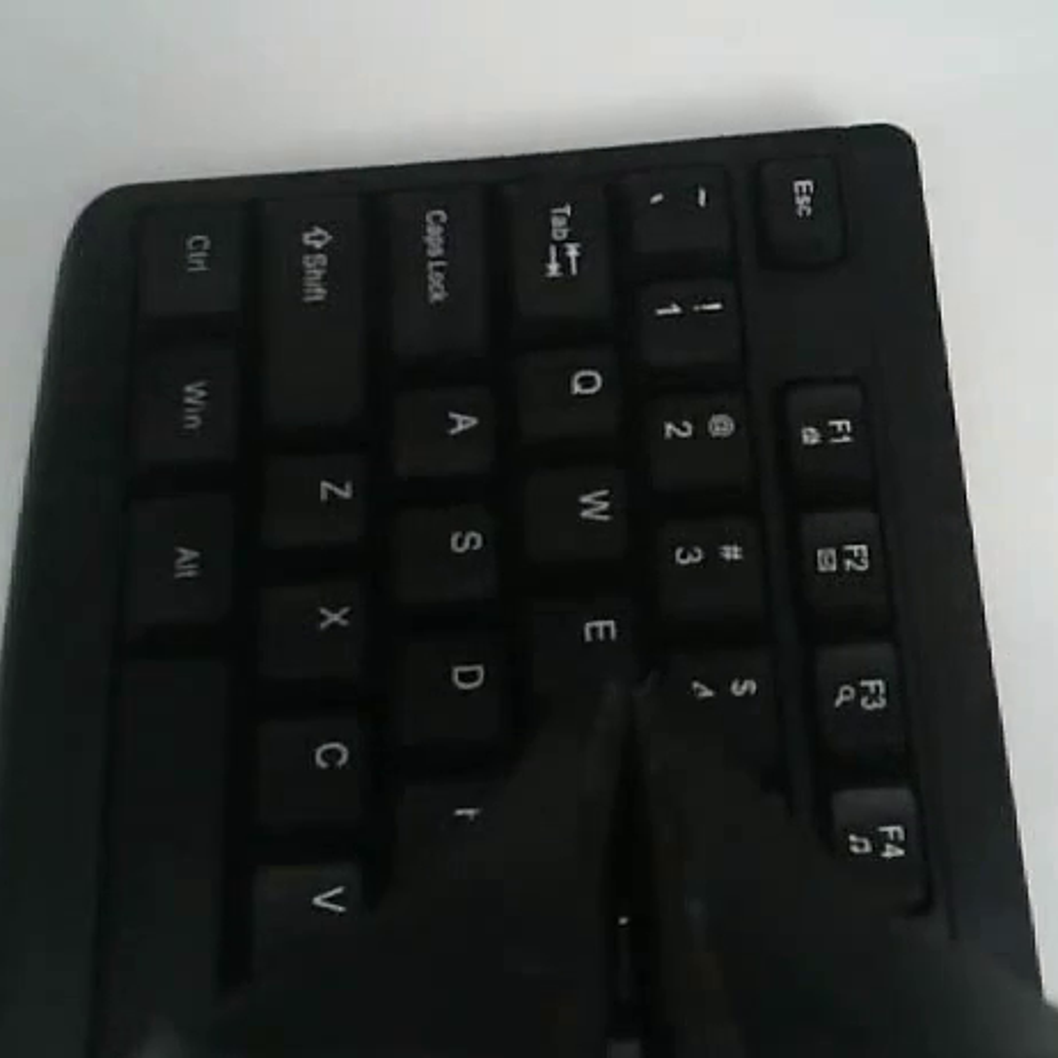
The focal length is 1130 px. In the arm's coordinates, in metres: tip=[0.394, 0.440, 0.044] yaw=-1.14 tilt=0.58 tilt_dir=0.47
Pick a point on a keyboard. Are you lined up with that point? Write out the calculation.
Keyboard: at (417, 452)
Where the gripper would land: (625, 809)
Gap right in the picture: about -0.031 m
Gap up in the picture: about 0.050 m
Picture right, in the arm's axes = (cos(yaw), sin(yaw)) = (cos(-1.14), sin(-1.14)) = (0.418, -0.909)
Picture up, in the arm's axes = (-sin(yaw), cos(yaw)) = (0.909, 0.418)
Move = gap right * picture right + gap up * picture up = -0.031 * (0.418, -0.909) + 0.050 * (0.909, 0.418) = (0.032, 0.049) m
Goal = tip + move = (0.394, 0.440) + (0.032, 0.049) = (0.426, 0.489) m
Length of the move = sqrt(0.032^2 + 0.049^2) = 0.059 m
Lined up (within 0.02 m)? 0.059 >= 0.02, so no
